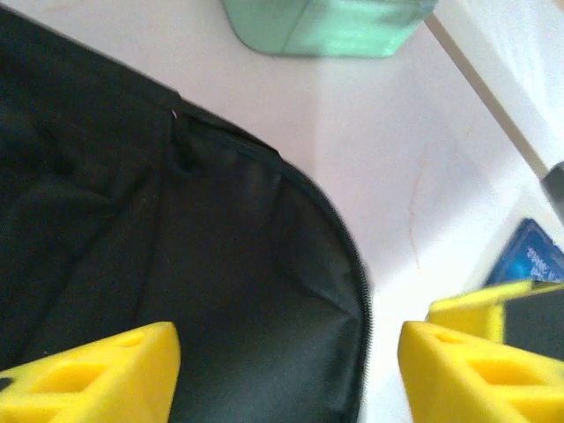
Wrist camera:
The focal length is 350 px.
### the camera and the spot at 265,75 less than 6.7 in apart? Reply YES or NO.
NO.

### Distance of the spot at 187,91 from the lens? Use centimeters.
The distance between the lens and the spot at 187,91 is 34.5 cm.

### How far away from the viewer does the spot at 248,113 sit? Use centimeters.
The z-distance from the camera to the spot at 248,113 is 36.5 cm.

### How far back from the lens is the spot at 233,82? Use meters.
Along the camera's viewing axis, the spot at 233,82 is 0.371 m out.

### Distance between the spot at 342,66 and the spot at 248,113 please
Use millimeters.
The distance of the spot at 342,66 from the spot at 248,113 is about 162 mm.

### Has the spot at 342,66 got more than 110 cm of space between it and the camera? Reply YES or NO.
NO.

